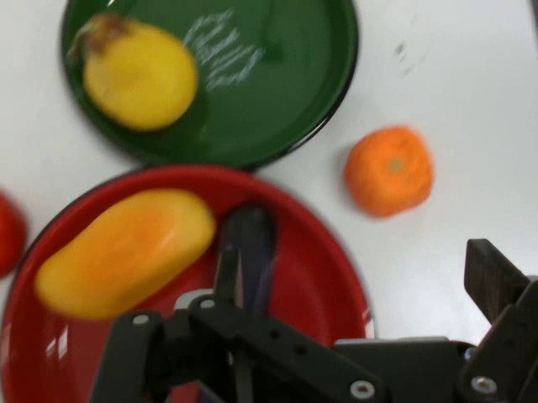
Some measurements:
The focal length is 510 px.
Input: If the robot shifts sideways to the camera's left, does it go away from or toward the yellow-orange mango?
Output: toward
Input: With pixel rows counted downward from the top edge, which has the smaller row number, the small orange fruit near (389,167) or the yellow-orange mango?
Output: the small orange fruit
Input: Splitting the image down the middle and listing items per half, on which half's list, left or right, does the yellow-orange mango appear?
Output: left
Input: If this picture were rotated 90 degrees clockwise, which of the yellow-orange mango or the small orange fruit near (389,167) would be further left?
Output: the yellow-orange mango
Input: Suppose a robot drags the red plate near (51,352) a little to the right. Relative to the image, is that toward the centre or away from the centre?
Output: toward the centre
